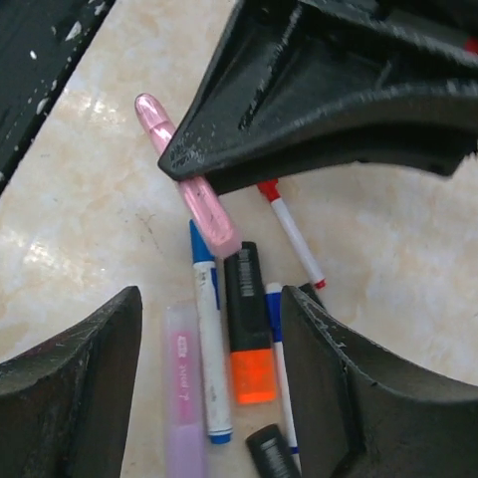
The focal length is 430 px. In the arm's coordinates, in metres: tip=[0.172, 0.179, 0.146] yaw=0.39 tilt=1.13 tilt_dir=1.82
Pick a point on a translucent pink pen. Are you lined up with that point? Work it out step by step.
Translucent pink pen: at (214, 224)
Spot straight below the gripper: (154, 323)
Offset right in the image ≈ 0.005 m
Offset up in the image ≈ 0.033 m
Image right, in the arm's axes = (cos(yaw), sin(yaw)) = (cos(0.39), sin(0.39)) = (0.925, 0.380)
Image up, in the arm's axes = (-sin(yaw), cos(yaw)) = (-0.380, 0.925)
Move = offset right × image right + offset up × image up = 0.005 × (0.925, 0.380) + 0.033 × (-0.380, 0.925) = (-0.008, 0.032) m
New position = tip + move = (0.172, 0.179) + (-0.008, 0.032) = (0.164, 0.211) m
Distance to move = √((-0.008)² + 0.032²) = 0.033 m
Lined up (within 0.02 m)? 0.033 ≥ 0.02, so no
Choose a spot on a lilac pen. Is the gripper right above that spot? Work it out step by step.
Lilac pen: at (182, 354)
Spot straight below the gripper: (154, 323)
Offset right in the image ≈ 0.016 m
Offset up in the image ≈ -0.019 m
Image right, in the arm's axes = (cos(yaw), sin(yaw)) = (cos(0.39), sin(0.39)) = (0.925, 0.380)
Image up, in the arm's axes = (-sin(yaw), cos(yaw)) = (-0.380, 0.925)
Move = offset right × image right + offset up × image up = 0.016 × (0.925, 0.380) + (-0.019) × (-0.380, 0.925) = (0.022, -0.011) m
New position = tip + move = (0.172, 0.179) + (0.022, -0.011) = (0.194, 0.168) m
Distance to move = √(0.022² + (-0.011)²) = 0.025 m
Lined up (within 0.02 m)? 0.025 ≥ 0.02, so no
